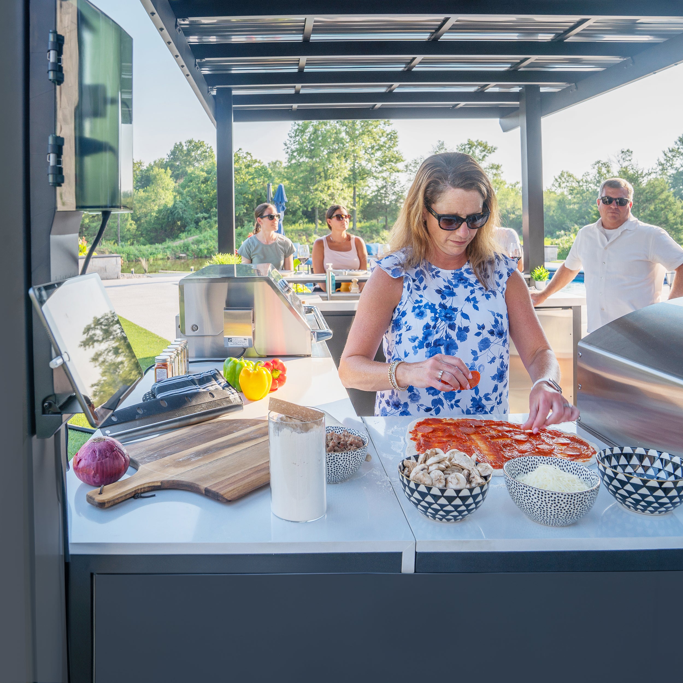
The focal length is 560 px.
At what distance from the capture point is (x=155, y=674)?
3.32 feet

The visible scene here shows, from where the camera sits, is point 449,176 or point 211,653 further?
point 449,176

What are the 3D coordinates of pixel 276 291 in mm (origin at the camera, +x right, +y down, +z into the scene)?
(-300, -234, 2621)

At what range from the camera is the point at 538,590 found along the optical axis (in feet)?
3.30

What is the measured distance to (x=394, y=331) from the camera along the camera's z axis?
2031 mm

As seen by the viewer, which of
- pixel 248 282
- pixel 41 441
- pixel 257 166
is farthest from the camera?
pixel 257 166

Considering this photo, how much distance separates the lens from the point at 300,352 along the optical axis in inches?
107

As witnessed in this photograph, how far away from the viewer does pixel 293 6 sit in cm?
438

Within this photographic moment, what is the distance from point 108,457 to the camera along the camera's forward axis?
1188mm

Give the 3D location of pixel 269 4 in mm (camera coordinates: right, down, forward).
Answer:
(-555, -2610, 4371)

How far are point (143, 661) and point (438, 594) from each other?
1.78ft

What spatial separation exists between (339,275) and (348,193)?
22.7 metres

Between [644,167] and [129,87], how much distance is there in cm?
3371

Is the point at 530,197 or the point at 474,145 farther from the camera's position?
the point at 474,145

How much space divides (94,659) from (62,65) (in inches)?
39.8

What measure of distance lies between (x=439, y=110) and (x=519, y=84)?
160 cm

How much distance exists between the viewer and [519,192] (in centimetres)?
3328

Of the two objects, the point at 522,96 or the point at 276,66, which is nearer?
the point at 276,66

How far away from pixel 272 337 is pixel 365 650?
181cm

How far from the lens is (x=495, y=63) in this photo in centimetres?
634

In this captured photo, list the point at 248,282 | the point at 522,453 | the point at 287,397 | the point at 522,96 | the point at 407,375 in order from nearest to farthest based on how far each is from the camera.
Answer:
the point at 522,453 < the point at 407,375 < the point at 287,397 < the point at 248,282 < the point at 522,96

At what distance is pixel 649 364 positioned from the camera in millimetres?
1337

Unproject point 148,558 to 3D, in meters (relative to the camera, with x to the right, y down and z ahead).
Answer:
(-0.34, 0.38, 1.00)
